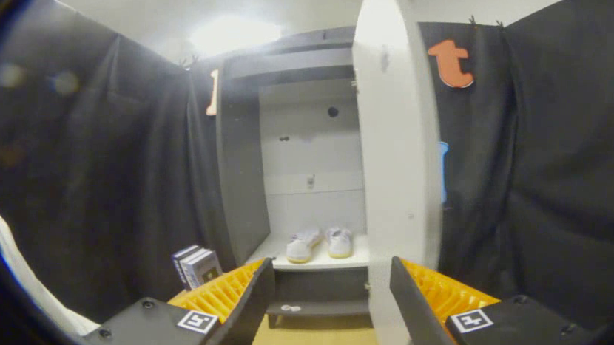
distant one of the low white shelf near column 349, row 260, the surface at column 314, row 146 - The surface at column 314, row 146.
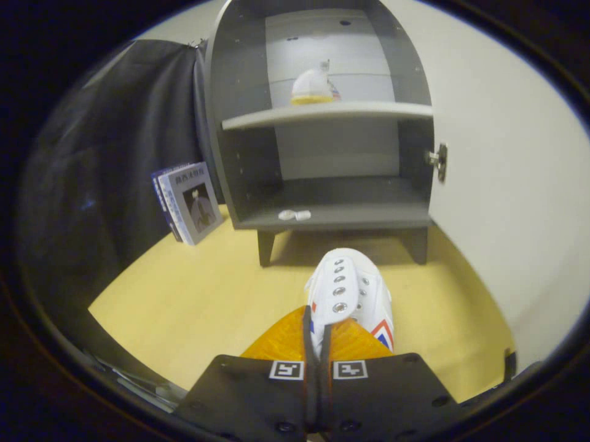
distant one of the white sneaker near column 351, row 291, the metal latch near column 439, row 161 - The metal latch.
